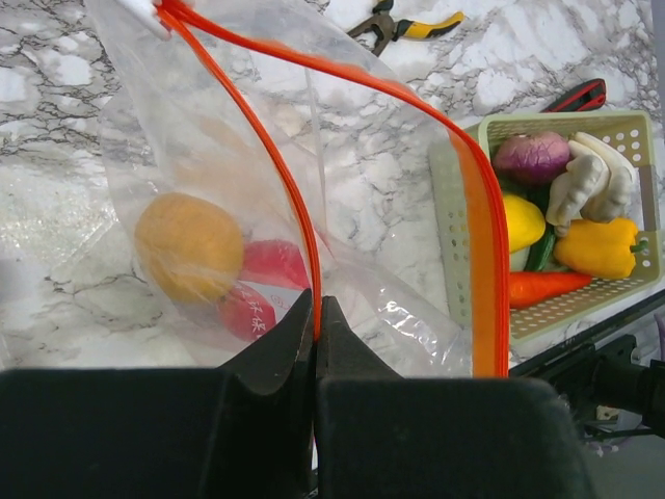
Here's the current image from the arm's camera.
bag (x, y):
<208, 125>
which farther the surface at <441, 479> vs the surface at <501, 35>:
the surface at <501, 35>
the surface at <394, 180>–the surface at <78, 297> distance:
29.1 cm
